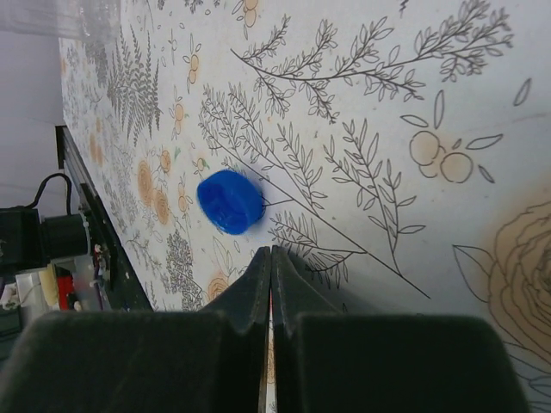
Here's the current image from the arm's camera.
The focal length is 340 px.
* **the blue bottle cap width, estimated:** 3.1cm
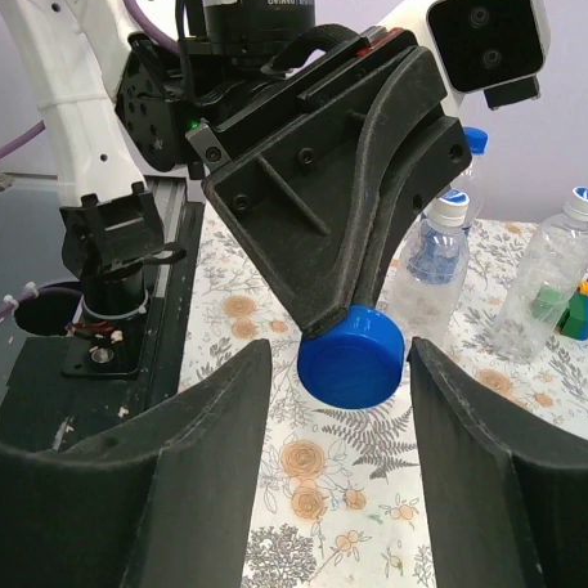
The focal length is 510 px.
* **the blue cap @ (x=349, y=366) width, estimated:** 3.1cm
